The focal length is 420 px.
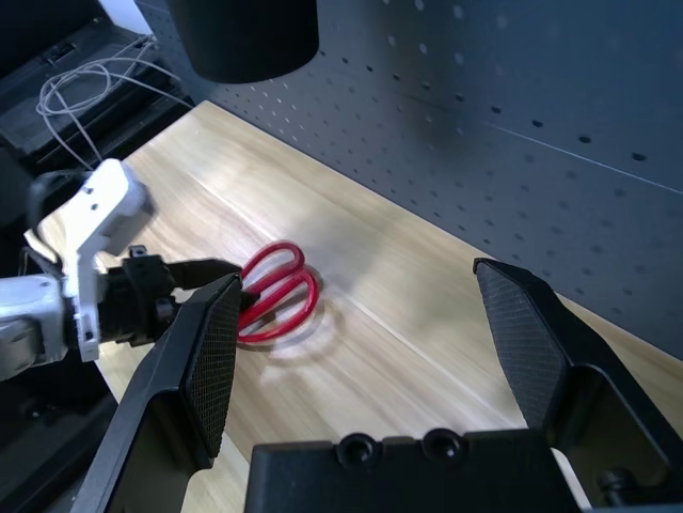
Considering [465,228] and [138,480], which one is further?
[465,228]

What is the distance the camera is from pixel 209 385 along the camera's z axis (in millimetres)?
94

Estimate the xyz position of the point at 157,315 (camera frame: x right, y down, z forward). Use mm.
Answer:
(-120, 40, 280)

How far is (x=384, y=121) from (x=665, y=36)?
176 millimetres

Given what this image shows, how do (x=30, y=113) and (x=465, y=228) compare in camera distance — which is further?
(x=30, y=113)

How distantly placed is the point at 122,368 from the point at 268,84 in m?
0.288

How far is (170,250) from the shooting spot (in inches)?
16.62

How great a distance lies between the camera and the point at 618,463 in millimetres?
72

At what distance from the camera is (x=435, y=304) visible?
336 mm

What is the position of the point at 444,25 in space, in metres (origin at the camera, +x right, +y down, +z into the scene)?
(0.053, -0.114, 0.206)

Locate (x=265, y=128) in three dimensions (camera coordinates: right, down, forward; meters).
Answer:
(-0.083, -0.146, 0.486)

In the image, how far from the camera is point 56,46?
3.305 ft

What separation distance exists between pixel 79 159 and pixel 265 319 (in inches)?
21.20

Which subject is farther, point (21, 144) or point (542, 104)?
point (21, 144)

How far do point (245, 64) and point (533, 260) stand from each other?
0.785 feet

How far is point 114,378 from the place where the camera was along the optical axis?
14.17 inches

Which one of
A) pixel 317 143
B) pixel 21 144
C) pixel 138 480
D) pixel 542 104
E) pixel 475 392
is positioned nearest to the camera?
pixel 138 480

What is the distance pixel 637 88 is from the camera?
16.6 cm

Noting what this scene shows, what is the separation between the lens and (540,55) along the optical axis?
0.605 feet

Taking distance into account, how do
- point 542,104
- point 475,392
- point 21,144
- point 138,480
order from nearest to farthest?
point 138,480
point 542,104
point 475,392
point 21,144

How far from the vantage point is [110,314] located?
0.884ft

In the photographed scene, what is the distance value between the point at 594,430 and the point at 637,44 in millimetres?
148

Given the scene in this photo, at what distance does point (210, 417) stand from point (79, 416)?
0.953 metres
